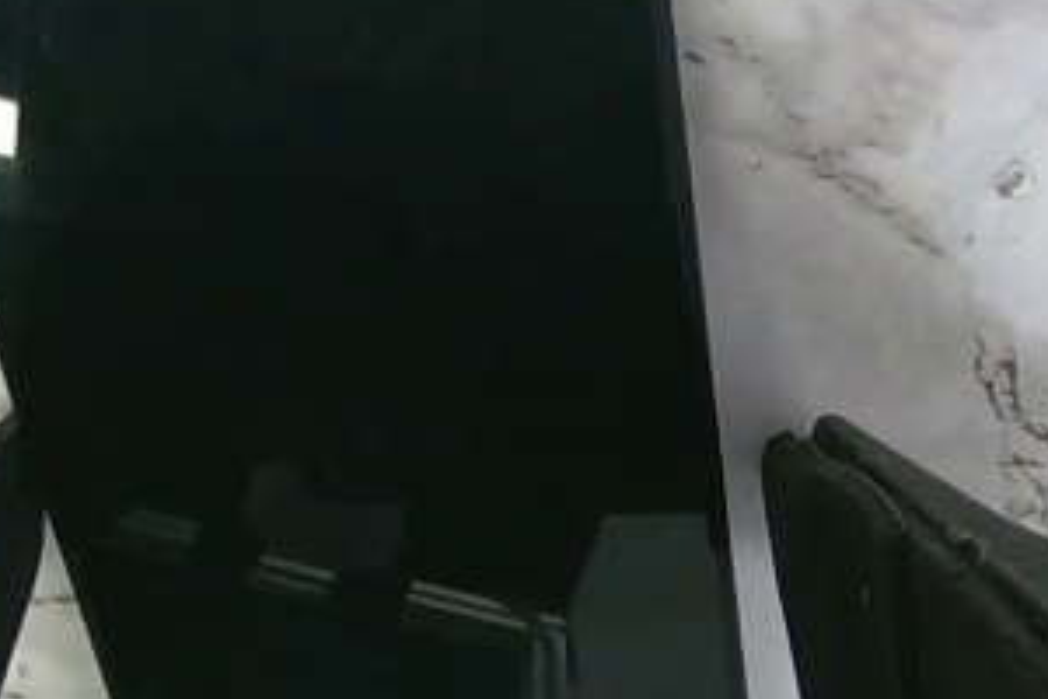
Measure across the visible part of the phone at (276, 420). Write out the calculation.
Actual size ≈ 7.1 cm
Edge pixels: (26, 459), (707, 354)
Size in pixels = √((707 − 26)² + (459 − 354)²) = 689 px
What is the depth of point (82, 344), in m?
0.14
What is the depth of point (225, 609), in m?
0.15
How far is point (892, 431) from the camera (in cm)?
15.1
